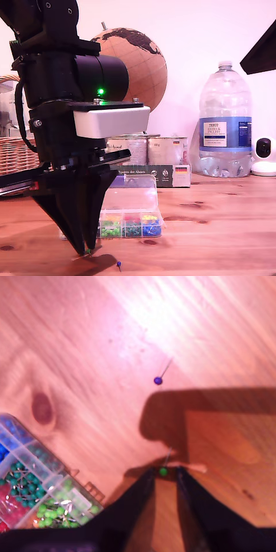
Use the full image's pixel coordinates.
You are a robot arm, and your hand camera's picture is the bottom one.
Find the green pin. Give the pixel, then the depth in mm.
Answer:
(163, 471), 128 mm

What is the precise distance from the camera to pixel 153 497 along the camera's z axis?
0.115m

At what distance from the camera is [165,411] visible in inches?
4.90

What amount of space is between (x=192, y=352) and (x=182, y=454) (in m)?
0.048

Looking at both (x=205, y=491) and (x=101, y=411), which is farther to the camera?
(x=101, y=411)

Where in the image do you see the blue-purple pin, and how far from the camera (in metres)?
(157, 381), 0.121 metres

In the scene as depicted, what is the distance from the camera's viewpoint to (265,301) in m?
0.109

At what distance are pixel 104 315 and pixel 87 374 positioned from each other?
1.10 inches

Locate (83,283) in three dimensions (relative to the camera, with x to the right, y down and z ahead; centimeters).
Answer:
(-2.4, -5.8, 12.2)

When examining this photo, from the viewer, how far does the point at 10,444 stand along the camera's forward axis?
12.2 cm

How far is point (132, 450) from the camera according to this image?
131mm

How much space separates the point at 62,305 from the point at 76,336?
0.015 meters

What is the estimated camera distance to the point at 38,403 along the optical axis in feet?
0.447

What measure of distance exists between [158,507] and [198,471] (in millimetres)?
28

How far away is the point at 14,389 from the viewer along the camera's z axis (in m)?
0.137

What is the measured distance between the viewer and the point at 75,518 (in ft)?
0.430

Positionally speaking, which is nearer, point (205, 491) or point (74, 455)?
point (205, 491)

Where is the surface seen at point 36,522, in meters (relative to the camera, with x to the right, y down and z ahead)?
(-0.051, 0.054, 0.137)
